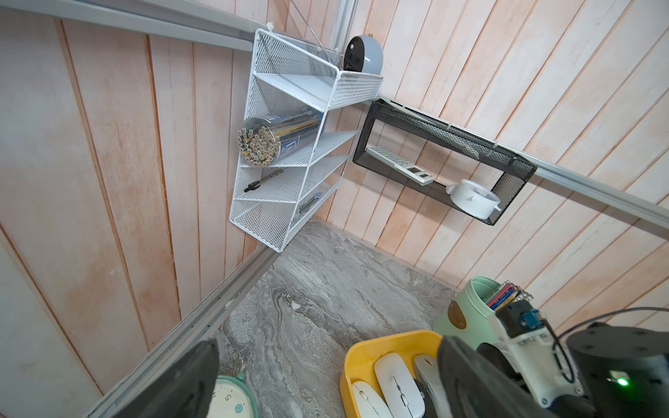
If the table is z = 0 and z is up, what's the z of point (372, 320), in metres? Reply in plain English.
It's 0.00 meters up.
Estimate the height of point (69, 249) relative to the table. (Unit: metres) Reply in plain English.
It's 0.22 meters up.
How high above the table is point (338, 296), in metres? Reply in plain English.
Its height is 0.00 meters.
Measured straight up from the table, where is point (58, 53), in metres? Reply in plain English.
Its height is 0.38 meters.
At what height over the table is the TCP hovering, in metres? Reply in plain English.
The drop is 0.35 meters.
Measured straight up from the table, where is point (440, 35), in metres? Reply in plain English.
Its height is 0.51 meters.
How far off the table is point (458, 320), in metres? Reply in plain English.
Its height is 0.08 meters.
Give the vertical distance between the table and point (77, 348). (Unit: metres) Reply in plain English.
It's 0.08 meters up.
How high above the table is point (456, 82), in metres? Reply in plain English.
It's 0.44 meters up.
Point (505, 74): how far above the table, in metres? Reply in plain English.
Its height is 0.48 meters.
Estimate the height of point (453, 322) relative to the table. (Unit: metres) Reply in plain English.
It's 0.07 meters up.
